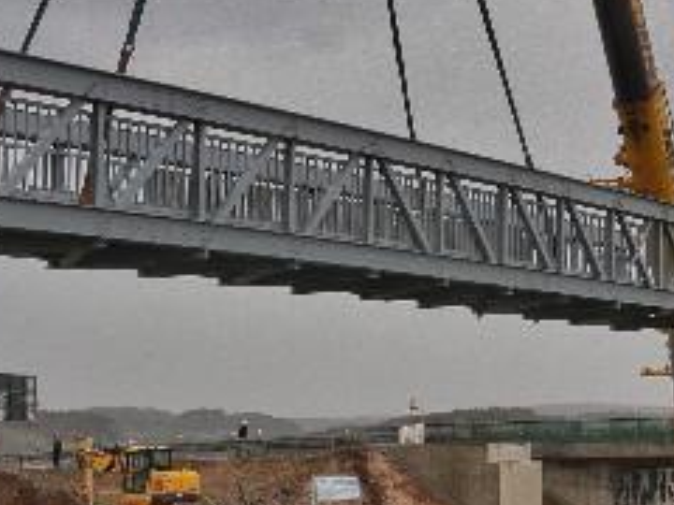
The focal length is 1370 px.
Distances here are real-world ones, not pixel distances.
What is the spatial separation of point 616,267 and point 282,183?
35.8 ft

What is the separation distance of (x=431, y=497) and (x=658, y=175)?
76.4 ft

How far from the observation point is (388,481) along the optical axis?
51273mm

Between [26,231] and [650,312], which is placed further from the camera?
[650,312]

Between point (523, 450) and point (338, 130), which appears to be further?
point (523, 450)

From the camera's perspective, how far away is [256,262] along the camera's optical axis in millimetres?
21122

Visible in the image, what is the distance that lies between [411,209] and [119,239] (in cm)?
650

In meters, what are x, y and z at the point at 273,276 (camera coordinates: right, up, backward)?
(-1.03, -0.39, -22.14)

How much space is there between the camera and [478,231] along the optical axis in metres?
24.9

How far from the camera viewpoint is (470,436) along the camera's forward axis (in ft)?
193

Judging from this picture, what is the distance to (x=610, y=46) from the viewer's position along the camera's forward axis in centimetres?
3042

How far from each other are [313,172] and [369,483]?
3029cm

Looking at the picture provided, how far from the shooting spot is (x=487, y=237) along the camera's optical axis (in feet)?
85.5

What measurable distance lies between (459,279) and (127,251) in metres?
7.02

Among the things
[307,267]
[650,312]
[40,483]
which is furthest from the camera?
[40,483]

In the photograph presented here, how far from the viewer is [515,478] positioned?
51410 mm

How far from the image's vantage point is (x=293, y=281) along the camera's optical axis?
897 inches

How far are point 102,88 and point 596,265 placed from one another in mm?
12767

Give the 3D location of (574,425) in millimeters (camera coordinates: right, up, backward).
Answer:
(9928, -7276, -57921)

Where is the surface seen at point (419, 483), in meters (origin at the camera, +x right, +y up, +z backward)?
(3.14, -8.80, -51.76)

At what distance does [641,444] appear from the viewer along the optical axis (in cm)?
5426

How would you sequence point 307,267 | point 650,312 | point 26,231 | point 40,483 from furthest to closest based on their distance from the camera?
point 40,483
point 650,312
point 307,267
point 26,231

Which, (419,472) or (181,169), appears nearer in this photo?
(181,169)
